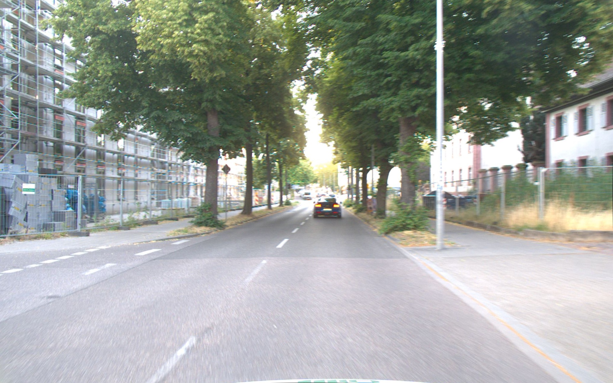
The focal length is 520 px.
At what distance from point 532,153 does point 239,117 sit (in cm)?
2342

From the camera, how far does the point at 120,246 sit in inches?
594

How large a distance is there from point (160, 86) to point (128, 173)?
26.5 metres

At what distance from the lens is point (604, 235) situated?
14081 millimetres

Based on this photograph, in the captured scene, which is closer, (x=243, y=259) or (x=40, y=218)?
(x=243, y=259)

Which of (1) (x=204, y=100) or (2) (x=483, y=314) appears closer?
(2) (x=483, y=314)

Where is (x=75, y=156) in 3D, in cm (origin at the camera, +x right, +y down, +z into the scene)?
(-1719, -224, 3759)

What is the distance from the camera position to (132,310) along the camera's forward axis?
22.9 feet

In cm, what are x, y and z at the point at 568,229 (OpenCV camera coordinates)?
(762, 114, 1531)

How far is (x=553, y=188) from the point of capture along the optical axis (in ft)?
67.4

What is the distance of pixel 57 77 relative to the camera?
33.1 meters

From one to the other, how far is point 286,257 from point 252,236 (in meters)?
6.75

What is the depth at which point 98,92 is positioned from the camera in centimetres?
2217

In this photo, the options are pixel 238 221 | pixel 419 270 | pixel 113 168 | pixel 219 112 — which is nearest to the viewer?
pixel 419 270

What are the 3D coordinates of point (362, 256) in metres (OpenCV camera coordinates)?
(1.22, 1.55, 12.27)

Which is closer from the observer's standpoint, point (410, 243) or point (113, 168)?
point (410, 243)

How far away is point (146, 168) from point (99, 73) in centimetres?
3277

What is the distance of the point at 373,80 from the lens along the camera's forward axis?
1827cm

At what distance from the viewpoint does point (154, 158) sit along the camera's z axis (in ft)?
178

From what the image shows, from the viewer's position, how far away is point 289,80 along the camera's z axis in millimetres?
30697

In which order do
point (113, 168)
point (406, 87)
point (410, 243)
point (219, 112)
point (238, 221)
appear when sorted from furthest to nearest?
point (113, 168), point (238, 221), point (219, 112), point (406, 87), point (410, 243)

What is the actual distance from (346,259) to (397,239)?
4.76 metres

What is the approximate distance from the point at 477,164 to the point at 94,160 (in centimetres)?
3655
